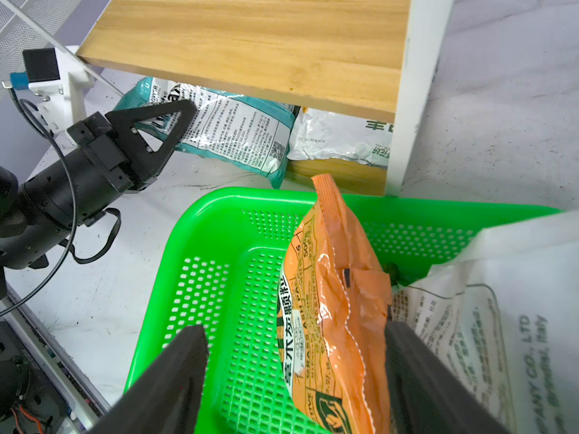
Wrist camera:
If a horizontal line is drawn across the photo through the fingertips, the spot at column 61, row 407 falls below it.
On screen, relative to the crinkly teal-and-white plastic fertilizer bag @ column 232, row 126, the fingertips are lower.
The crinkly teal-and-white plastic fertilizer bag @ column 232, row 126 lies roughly 249 millimetres from the fingertips.
